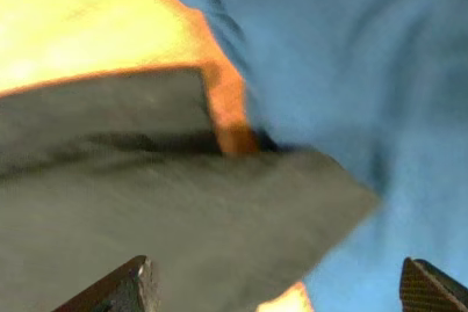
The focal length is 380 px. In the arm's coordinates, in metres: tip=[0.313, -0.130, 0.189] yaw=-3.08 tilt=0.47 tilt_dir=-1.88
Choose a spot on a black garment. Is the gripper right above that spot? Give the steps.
Black garment: pixel (76, 178)
Going straight down, the gripper lands at: (234, 186)
Offset right in the picture ≈ -0.115 m
Offset up in the picture ≈ 0.005 m
Picture right, in the arm's axes = (cos(yaw), sin(yaw)) = (cos(-3.08), sin(-3.08)) = (-0.998, -0.062)
Picture up, in the arm's axes = (-sin(yaw), cos(yaw)) = (0.062, -0.998)
Move = offset right * picture right + offset up * picture up = -0.115 * (-0.998, -0.062) + 0.005 * (0.062, -0.998) = (0.115, 0.002) m
Target = tip + move = (0.313, -0.130) + (0.115, 0.002) = (0.428, -0.128) m
Length of the move = sqrt(0.115^2 + 0.002^2) = 0.115 m
Lined up (within 0.02 m)? 0.115 >= 0.02, so no
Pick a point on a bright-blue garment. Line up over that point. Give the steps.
Bright-blue garment: pixel (439, 50)
Going straight down, the gripper lands at: (234, 186)
Offset right in the picture ≈ 0.170 m
Offset up in the picture ≈ 0.111 m
Picture right, in the arm's axes = (cos(yaw), sin(yaw)) = (cos(-3.08), sin(-3.08)) = (-0.998, -0.062)
Picture up, in the arm's axes = (-sin(yaw), cos(yaw)) = (0.062, -0.998)
Move = offset right * picture right + offset up * picture up = 0.170 * (-0.998, -0.062) + 0.111 * (0.062, -0.998) = (-0.163, -0.121) m
Target = tip + move = (0.313, -0.130) + (-0.163, -0.121) = (0.150, -0.251) m
Length of the move = sqrt((-0.163)^2 + (-0.121)^2) = 0.203 m
Lined up before the move (within 0.02 m)? 0.203 >= 0.02, so no
